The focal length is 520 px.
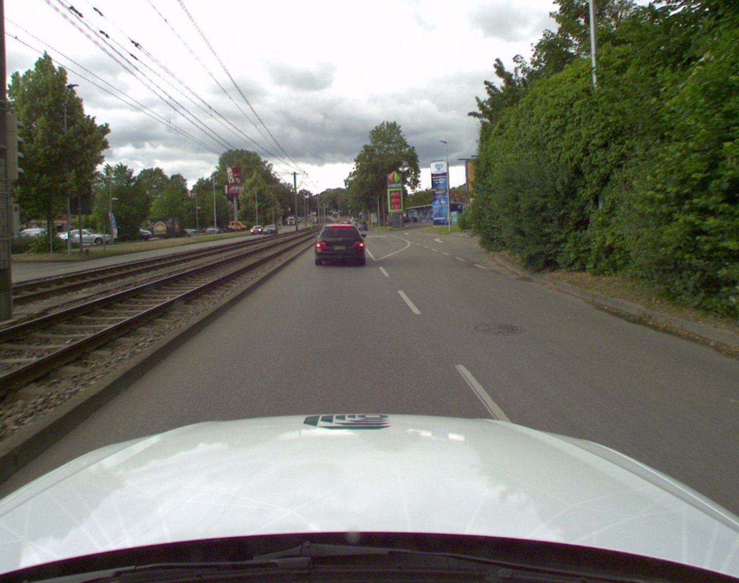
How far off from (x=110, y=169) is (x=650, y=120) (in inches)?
2123

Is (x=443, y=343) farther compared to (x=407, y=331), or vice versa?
(x=407, y=331)

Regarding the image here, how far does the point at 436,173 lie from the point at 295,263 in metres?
43.1

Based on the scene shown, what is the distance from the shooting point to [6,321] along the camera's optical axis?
793 cm

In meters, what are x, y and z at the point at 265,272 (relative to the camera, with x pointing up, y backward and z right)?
(0.54, -14.21, -2.93)

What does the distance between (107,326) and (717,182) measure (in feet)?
27.5

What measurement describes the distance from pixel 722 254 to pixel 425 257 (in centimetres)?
1468

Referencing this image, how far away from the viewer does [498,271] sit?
15375 mm

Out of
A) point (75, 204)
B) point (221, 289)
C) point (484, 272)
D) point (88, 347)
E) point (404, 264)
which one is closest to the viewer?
point (88, 347)

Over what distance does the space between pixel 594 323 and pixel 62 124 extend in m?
32.6

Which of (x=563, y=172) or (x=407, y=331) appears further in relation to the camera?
(x=563, y=172)

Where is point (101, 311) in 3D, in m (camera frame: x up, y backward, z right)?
(-0.34, -8.97, -4.75)

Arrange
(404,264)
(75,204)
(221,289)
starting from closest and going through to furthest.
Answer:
(221,289) < (404,264) < (75,204)

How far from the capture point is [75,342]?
676 centimetres

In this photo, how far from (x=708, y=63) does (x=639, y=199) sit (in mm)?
2054

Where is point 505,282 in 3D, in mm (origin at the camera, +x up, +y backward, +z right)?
(242, -12541, 3177)

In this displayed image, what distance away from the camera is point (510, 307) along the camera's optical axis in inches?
360

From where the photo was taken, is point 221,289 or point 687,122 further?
point 221,289

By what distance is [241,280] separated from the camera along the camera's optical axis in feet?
42.6

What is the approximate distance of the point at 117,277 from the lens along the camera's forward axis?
48.0 ft

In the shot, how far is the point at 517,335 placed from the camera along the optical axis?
6.94m

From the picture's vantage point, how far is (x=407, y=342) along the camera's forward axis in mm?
6600

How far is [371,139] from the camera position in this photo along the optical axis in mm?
74234
